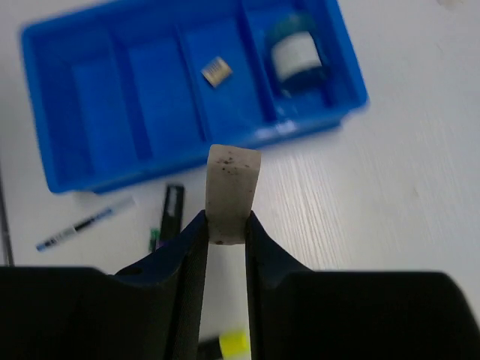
Input: Could you tell me the width of the eraser seen at (232, 184) in mm?
Output: 20
Input: What is the depth value of the eraser seen at (232, 184) in mm?
Output: 117
